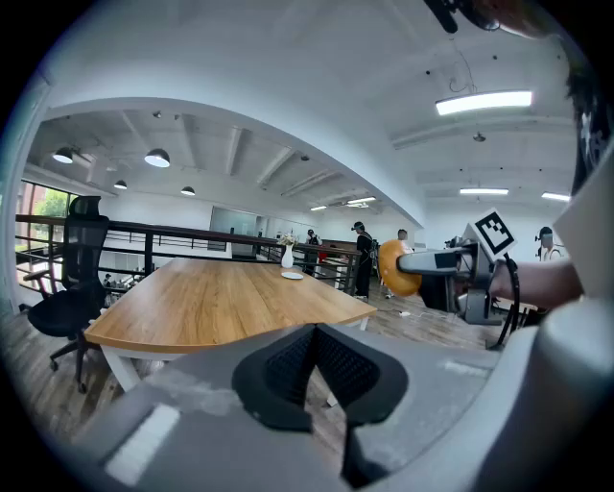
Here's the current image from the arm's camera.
Locate a wooden table with one point.
(222, 303)
How long would a straight line from the surface at (378, 215) to the surface at (358, 157) be? I need it in m. Digits only.
3.92
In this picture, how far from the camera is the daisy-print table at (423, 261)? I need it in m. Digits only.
Not in the image.
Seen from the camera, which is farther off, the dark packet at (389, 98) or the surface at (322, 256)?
Not found.
the surface at (267, 188) or the surface at (247, 266) nearer to camera
surface at (247, 266)
